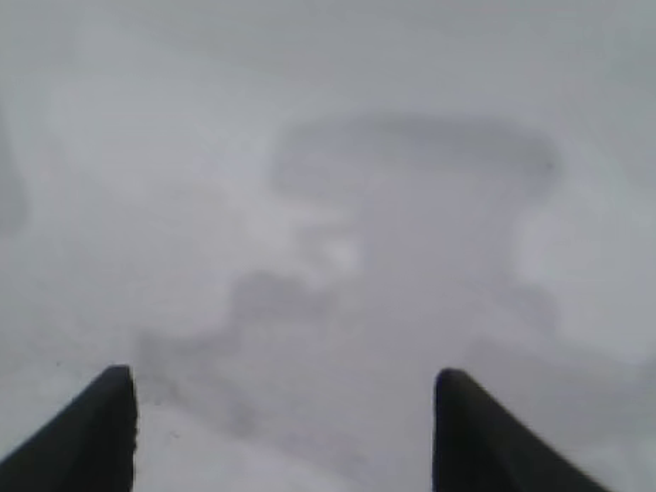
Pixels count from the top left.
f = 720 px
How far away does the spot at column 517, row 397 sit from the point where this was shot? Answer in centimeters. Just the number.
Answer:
23
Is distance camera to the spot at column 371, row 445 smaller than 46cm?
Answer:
yes
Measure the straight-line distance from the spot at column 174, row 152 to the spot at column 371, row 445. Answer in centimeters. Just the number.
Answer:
12
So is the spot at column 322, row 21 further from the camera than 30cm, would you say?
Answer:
no
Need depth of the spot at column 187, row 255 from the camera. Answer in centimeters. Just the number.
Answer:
24
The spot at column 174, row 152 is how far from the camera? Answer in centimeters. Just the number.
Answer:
25
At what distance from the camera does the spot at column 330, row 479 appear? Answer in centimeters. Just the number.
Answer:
23
